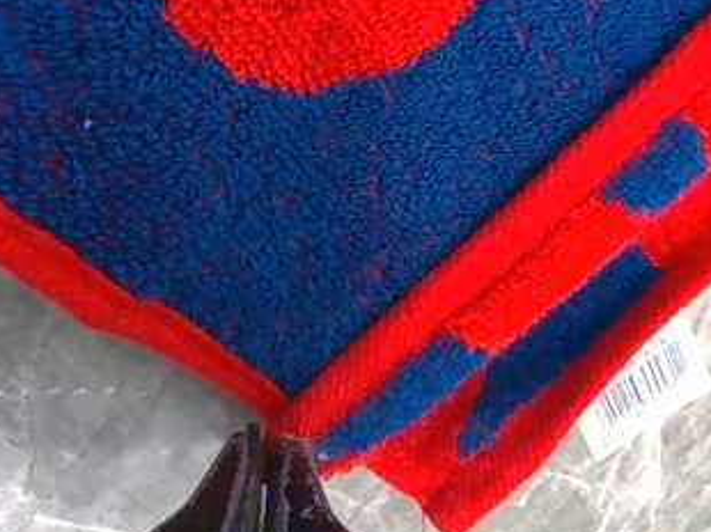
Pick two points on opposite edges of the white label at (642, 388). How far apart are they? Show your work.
Physical span ≈ 3.0 cm
Endpoints: (580, 431), (697, 351)
Apparent span = √((697 − 580)² + (431 − 351)²) = 142 px
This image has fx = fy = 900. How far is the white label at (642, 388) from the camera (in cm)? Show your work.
Distance = focal length × physical span ÷ apparent span = 900 × 3.0 ÷ 142 = 19.0 cm
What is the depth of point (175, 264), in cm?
13.1
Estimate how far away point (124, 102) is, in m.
0.114
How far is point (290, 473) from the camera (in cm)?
12.3
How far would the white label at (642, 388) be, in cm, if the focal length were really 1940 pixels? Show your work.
Distance = focal length × physical span ÷ apparent span = 1940 × 3.0 ÷ 142 = 41.0 cm
